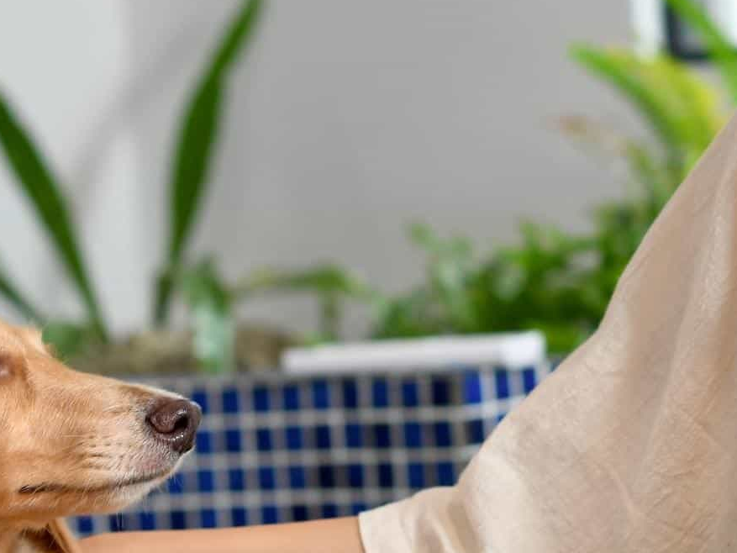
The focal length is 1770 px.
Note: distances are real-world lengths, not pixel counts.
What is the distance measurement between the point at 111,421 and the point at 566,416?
318mm

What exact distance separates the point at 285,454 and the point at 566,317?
1.76 meters

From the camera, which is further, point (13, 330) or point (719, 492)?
point (13, 330)

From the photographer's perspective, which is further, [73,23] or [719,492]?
[73,23]

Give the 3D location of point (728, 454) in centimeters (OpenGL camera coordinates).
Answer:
(21, -10, -102)

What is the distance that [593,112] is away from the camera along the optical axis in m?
4.44

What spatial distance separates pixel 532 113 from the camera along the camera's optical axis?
180 inches

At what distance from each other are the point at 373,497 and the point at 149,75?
11.7ft

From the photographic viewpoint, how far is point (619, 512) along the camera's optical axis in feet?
3.36

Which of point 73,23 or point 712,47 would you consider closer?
point 712,47

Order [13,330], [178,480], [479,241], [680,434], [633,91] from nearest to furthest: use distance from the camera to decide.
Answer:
[680,434], [13,330], [178,480], [633,91], [479,241]

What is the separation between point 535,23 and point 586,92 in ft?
0.79

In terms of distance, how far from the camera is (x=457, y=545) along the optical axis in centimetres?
101

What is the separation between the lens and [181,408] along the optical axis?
1.20 meters

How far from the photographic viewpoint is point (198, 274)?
4499 mm

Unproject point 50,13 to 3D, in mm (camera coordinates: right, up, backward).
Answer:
(-895, 743, -5104)

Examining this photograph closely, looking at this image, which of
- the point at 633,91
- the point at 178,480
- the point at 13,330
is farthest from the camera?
the point at 633,91

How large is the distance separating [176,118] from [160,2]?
0.34m

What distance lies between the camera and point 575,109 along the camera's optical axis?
4.49 metres

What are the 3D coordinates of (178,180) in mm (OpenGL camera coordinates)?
(-498, 253, -4720)

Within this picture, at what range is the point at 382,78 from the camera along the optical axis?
481 centimetres

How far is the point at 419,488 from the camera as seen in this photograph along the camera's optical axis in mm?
1873

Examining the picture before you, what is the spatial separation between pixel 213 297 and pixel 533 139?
926 mm
